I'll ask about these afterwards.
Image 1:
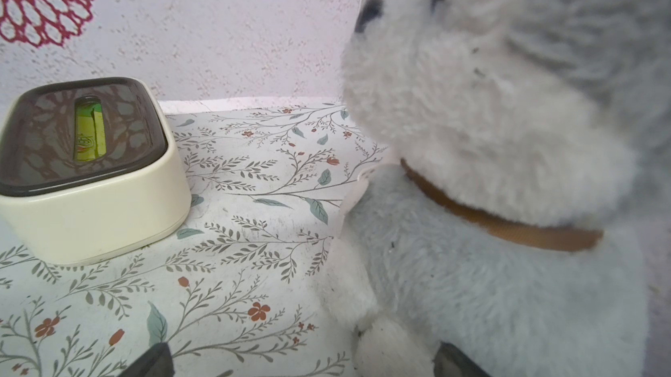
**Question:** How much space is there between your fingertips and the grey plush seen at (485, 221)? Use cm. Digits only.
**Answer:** 7.9

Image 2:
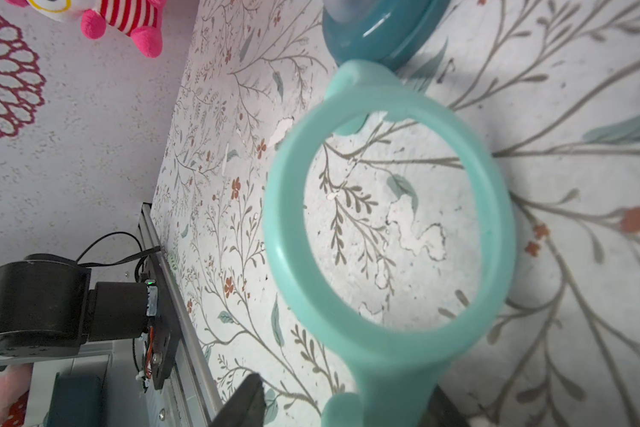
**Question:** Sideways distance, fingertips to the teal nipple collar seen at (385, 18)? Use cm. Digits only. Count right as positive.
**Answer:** 1.8

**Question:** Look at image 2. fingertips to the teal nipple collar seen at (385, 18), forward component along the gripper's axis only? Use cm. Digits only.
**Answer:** 7.5

